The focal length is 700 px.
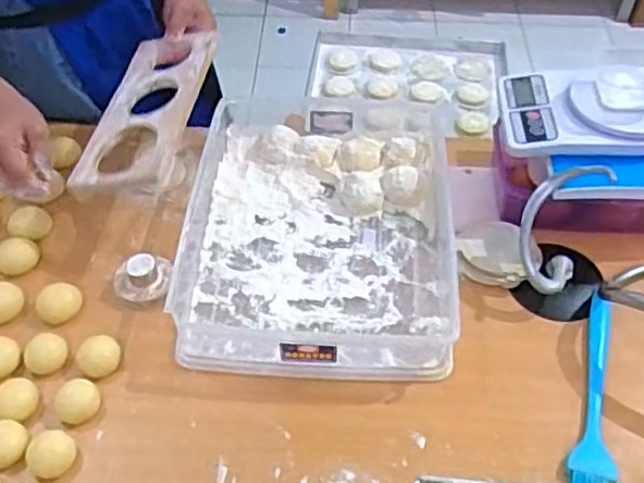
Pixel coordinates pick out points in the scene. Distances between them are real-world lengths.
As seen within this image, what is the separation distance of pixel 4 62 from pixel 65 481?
51.0 cm

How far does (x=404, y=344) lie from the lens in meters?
0.704

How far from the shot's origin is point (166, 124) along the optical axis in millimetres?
752

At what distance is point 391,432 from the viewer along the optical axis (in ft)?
2.142

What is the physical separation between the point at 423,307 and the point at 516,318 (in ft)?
0.317

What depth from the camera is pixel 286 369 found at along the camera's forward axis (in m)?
0.682

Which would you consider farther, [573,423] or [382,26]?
[382,26]

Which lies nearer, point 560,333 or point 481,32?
point 560,333

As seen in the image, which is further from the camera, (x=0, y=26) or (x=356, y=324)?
(x=0, y=26)

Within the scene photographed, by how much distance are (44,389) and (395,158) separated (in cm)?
46.4

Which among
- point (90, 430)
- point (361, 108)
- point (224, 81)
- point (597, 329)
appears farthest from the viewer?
point (224, 81)

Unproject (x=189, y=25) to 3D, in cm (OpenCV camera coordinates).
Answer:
(-16.5, -27.0, 88.0)

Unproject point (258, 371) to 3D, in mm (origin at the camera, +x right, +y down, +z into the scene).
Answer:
(-62, 127, 686)

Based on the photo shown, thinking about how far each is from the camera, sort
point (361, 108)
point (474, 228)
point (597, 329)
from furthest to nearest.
point (361, 108) → point (474, 228) → point (597, 329)

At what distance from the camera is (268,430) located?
2.141 feet

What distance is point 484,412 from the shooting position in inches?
26.06

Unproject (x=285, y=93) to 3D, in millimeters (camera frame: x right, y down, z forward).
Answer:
(-111, -452, 2138)

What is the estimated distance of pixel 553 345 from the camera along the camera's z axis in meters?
0.711

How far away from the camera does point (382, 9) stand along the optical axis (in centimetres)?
234.7

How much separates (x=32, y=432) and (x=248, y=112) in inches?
60.26

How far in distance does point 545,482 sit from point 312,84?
0.974 m

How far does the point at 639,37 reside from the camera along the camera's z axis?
2.216 meters

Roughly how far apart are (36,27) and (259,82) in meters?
1.310
